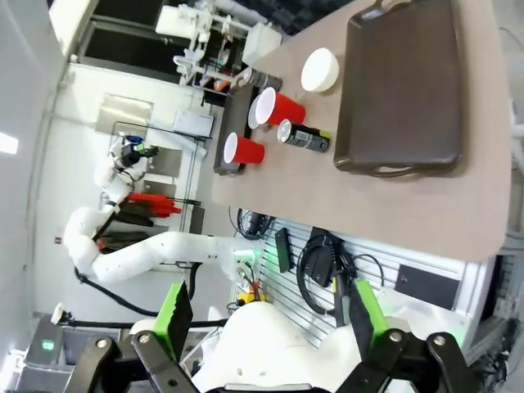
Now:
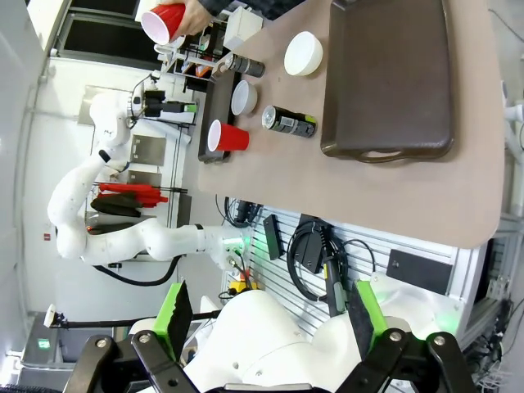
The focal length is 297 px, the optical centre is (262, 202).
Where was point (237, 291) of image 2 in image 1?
[245, 302]
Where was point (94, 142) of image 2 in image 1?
[110, 151]
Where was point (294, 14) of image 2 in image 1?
[312, 31]
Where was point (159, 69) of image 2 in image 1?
[178, 81]
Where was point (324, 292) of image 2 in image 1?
[332, 306]
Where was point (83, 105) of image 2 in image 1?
[101, 112]
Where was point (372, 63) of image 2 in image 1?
[386, 80]
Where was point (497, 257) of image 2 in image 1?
[505, 276]
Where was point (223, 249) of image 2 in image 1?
[233, 260]
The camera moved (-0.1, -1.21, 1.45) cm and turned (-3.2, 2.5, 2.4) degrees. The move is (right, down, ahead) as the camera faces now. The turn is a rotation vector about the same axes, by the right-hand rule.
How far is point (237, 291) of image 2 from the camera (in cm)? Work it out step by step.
Match in image 1: (245, 302)
Lens distortion: small
Corrected for the turn = (245, 302) rotated by (3.2, -2.5, -2.4) degrees = (236, 285)
Parallax in y = 285 − 291 = -6 px, too small to triangulate
Depth by eye ≈ 105.2 cm
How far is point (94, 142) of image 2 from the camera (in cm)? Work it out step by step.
Match in image 1: (110, 151)
Lens distortion: too large to triangulate
Depth by eye ≈ 378.6 cm
